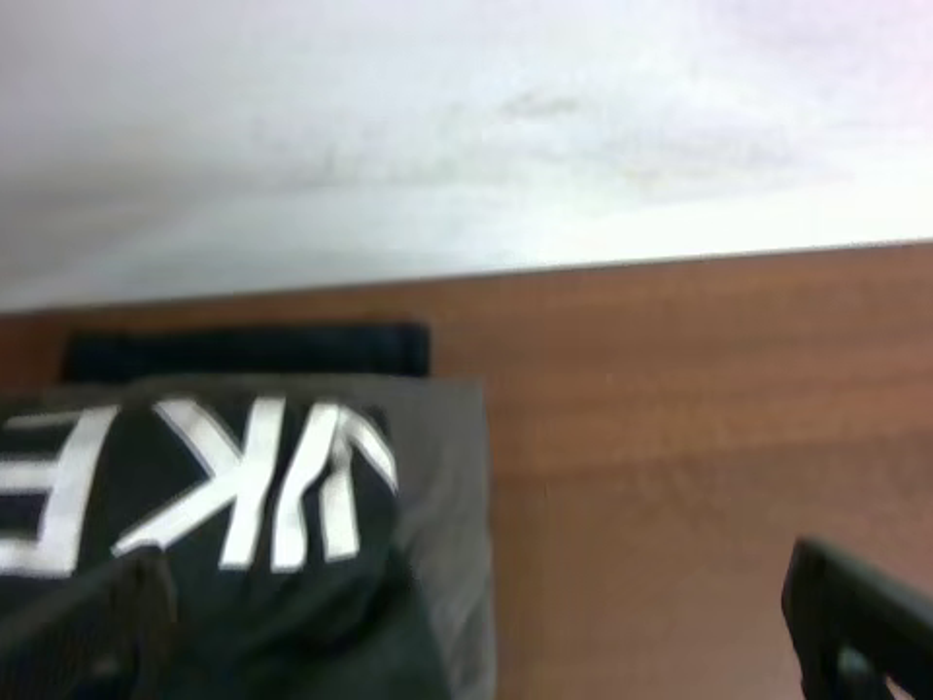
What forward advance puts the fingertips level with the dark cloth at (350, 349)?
~12.3 inches.
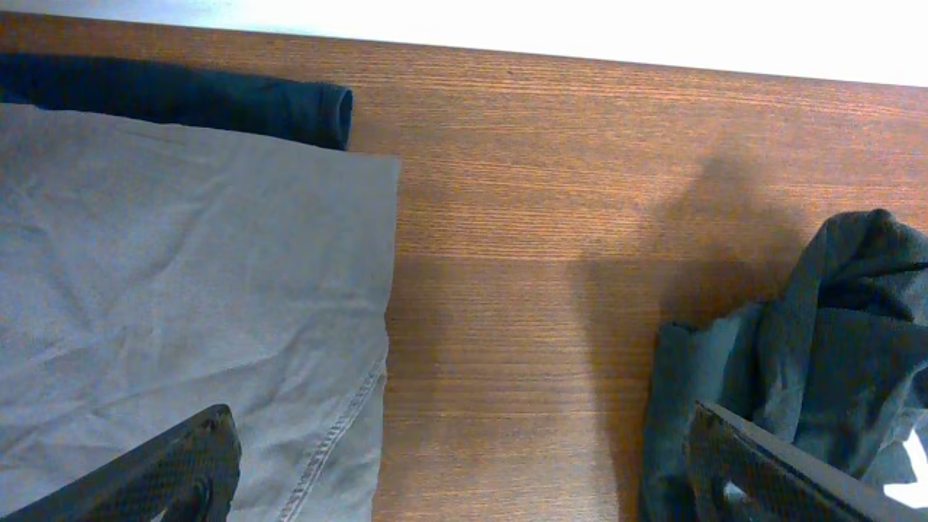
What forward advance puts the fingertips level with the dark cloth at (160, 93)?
~8.7 inches.
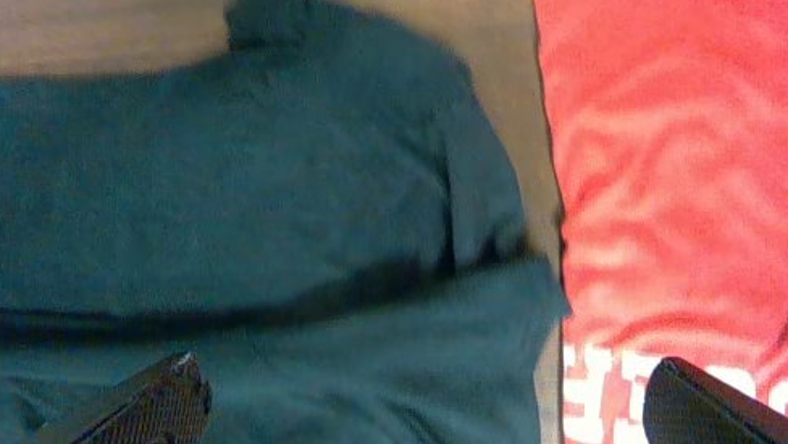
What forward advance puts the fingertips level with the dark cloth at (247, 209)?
~10.5 inches.
